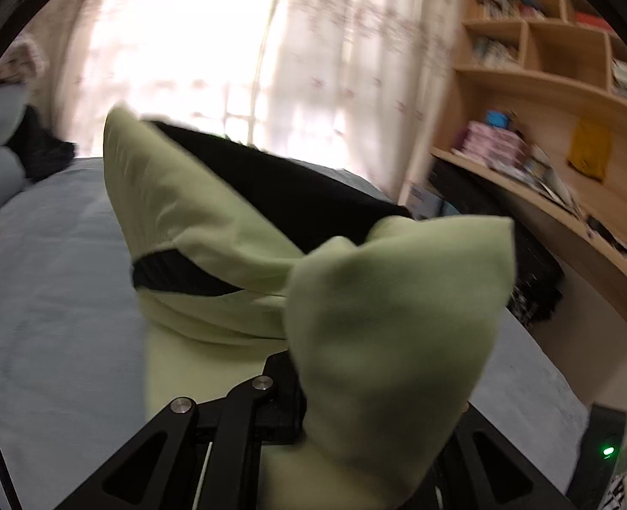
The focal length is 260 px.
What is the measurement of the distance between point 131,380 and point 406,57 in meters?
1.401

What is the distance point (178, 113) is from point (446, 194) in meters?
1.238

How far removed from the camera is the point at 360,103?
108.2cm

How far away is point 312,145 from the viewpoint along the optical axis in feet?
3.862

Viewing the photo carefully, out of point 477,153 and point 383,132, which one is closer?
point 477,153

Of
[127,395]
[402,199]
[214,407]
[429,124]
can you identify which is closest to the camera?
[214,407]

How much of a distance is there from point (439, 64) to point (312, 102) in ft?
2.277

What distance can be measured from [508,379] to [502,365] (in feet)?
0.099

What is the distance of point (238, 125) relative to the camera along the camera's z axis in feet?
3.445

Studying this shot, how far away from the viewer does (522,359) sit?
0.333 meters

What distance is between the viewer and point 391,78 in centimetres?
97.1

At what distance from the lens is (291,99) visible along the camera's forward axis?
103.1 centimetres

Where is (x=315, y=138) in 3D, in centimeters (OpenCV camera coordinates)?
(1.1, -55.6, 116.3)

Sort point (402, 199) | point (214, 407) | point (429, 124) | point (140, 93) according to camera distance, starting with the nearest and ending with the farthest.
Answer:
point (214, 407) < point (140, 93) < point (429, 124) < point (402, 199)

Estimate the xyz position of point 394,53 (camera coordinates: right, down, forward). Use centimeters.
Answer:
(37.1, -93.2, 90.0)

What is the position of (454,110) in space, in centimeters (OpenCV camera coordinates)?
(68.2, -71.0, 99.8)

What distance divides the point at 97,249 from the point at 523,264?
1.147m

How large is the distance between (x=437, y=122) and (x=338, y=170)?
55.5cm

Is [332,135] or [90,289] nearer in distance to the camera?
[90,289]

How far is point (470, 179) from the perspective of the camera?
93.6 centimetres

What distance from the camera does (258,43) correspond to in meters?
0.858

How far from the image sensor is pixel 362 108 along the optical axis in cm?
109.0

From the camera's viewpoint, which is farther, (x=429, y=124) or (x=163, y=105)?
(x=429, y=124)
